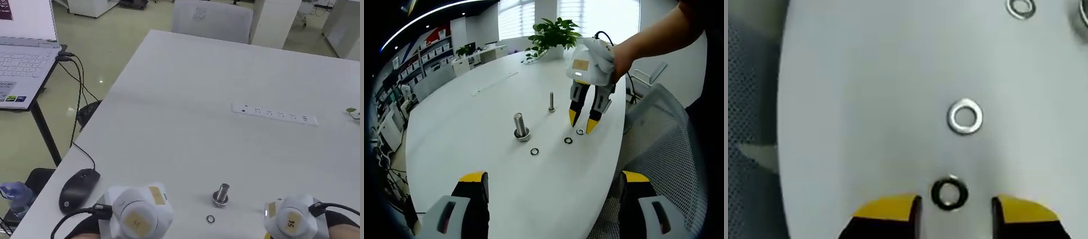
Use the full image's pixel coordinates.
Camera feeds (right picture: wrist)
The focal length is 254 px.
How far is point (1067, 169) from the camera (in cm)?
12.4
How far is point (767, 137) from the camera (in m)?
0.148
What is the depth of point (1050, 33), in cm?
14.6
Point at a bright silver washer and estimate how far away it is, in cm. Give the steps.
Pixel: (966, 115)
Edges: (965, 98), (965, 134)
Size in pixels = 134 - 98 = 36 px
Physical size ~ 2.0 cm
Distance = focal length * physical size / size in pixels = 254 * 2.0 / 36 = 14.1 cm
